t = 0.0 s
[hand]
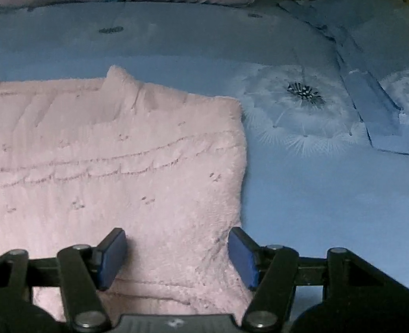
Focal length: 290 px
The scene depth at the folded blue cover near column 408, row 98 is 294 mm.
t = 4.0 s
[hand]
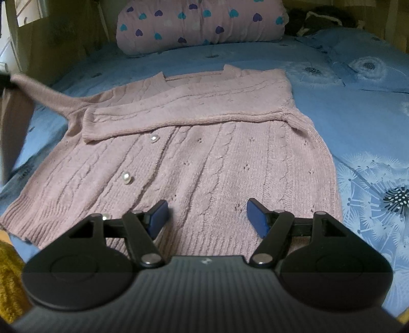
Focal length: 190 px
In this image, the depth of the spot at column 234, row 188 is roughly 168 mm.
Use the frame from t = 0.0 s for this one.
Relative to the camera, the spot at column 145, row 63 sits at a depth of 336 mm.
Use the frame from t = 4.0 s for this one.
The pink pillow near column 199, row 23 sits 688 mm from the camera.
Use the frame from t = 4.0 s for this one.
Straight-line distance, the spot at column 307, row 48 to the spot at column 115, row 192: 839 mm.
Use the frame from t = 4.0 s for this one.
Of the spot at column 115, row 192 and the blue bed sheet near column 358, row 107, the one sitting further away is the blue bed sheet near column 358, row 107.
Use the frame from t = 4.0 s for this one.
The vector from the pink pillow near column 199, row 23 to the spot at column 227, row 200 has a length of 827 mm.
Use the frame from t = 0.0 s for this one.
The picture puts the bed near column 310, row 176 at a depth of 227 mm.
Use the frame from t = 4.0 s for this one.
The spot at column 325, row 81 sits 342 mm from the camera.
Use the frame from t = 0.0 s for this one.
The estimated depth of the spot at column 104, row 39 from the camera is 447 mm.
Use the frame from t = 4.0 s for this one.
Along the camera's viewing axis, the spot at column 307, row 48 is 622 mm out.
